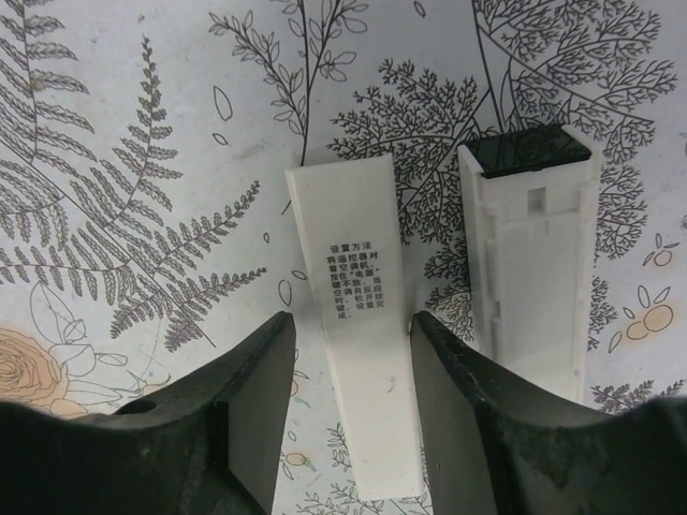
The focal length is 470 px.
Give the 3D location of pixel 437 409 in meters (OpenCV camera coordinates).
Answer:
(0.020, 0.032, 0.098)

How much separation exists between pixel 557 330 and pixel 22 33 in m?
0.155

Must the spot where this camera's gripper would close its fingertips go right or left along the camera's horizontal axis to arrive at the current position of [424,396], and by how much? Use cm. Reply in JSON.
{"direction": "right", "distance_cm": 1.8}

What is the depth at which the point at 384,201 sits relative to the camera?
5.01 inches

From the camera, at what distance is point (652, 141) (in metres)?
0.123

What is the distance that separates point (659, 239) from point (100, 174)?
0.165 m

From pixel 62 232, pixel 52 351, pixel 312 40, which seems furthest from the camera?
pixel 52 351

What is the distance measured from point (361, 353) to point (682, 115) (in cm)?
11.5

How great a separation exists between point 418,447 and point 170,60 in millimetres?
159

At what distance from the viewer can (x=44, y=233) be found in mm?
139

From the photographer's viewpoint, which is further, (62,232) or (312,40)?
(62,232)

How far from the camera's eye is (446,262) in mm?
143

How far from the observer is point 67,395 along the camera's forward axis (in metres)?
0.173

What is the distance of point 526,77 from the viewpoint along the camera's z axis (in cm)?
11.5

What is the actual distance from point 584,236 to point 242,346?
0.284ft

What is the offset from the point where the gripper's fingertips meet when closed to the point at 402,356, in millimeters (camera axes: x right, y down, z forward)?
(17, 14, 7)

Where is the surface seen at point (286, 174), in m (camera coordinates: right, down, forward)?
(-0.016, -0.023, 0.127)

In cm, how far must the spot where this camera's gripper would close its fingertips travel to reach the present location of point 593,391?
9.8

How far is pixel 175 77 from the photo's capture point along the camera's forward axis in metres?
0.117

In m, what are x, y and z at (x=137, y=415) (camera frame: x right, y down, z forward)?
(-0.030, 0.023, 0.068)

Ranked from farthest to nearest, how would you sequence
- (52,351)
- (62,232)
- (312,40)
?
(52,351) → (62,232) → (312,40)

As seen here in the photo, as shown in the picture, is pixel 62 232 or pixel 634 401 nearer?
pixel 62 232

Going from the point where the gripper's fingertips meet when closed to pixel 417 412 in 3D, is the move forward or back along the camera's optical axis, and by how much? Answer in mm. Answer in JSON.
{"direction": "forward", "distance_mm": 23}

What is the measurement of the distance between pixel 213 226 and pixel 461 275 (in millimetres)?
77

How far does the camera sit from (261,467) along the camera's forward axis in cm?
9.7

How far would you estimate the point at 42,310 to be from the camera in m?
0.154

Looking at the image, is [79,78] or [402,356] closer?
[79,78]
